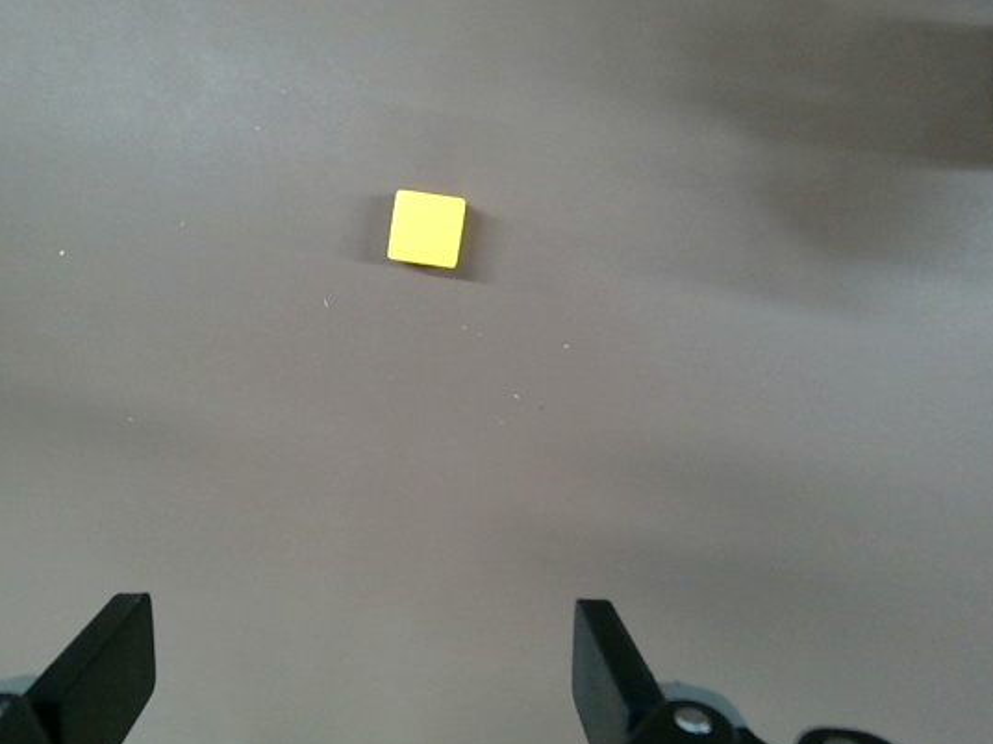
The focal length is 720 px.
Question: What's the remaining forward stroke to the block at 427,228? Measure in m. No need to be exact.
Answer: 0.36m

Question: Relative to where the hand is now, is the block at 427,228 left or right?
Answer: right

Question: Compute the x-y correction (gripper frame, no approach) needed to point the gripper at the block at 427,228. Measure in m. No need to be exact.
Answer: right: 0.02m / up: 0.11m

